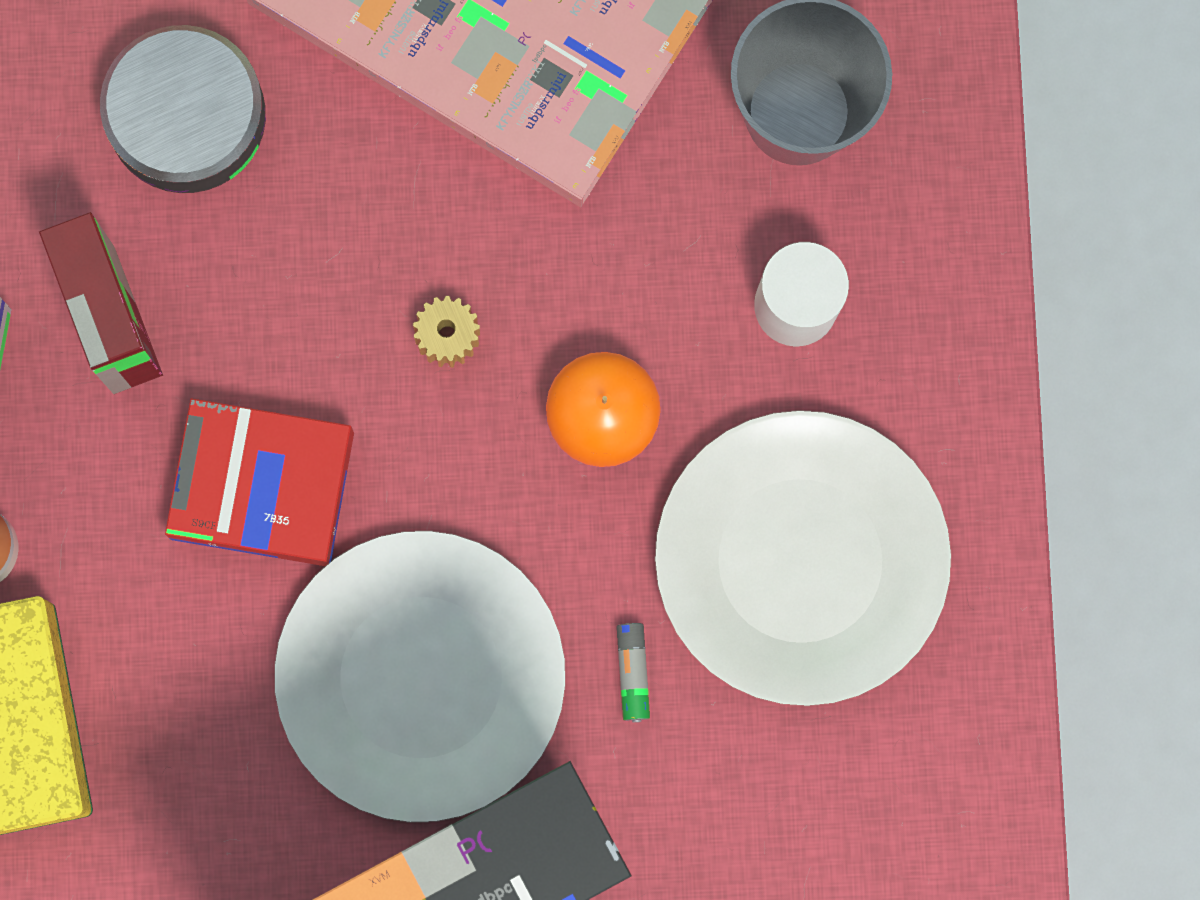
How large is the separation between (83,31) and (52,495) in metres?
0.25

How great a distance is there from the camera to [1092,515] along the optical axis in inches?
87.41

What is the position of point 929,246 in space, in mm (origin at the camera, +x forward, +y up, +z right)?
(1626, 109, 177)

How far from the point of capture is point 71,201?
1620 mm

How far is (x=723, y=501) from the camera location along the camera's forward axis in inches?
62.86

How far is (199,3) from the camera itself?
1636 millimetres

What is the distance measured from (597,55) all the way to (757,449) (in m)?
0.23

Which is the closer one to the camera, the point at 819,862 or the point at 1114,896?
the point at 819,862

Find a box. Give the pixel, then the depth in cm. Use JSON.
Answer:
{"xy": [100, 303], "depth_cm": 152.3}

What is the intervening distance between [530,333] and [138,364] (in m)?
0.21

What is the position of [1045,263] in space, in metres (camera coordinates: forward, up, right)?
(2.245, 0.138, 0.330)

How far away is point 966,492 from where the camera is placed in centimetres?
160.8

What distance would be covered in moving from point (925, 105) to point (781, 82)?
0.08 m

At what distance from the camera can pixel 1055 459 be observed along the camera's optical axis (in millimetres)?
2225

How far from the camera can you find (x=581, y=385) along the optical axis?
1559 millimetres

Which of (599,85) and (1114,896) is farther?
(1114,896)

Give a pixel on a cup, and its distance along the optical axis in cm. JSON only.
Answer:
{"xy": [810, 79], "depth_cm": 163.3}

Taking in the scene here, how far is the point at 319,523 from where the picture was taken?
1.57m
